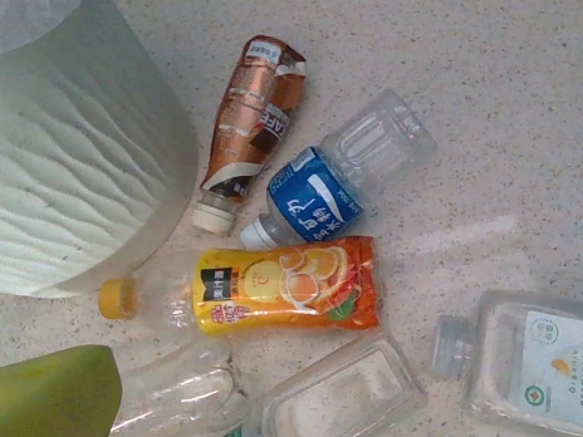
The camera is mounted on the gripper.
Operator: Which way, right or left in the camera's view, would the crumpled brown-labelled bottle at (x=250, y=127) move if kicked on the side turned toward the white label at (x=564, y=363)?
Robot: left
Operator: After rotating this photo by 360 degrees, is the white label at (x=564, y=363) to the right or left of the blue label at (x=313, y=195)?
Robot: right
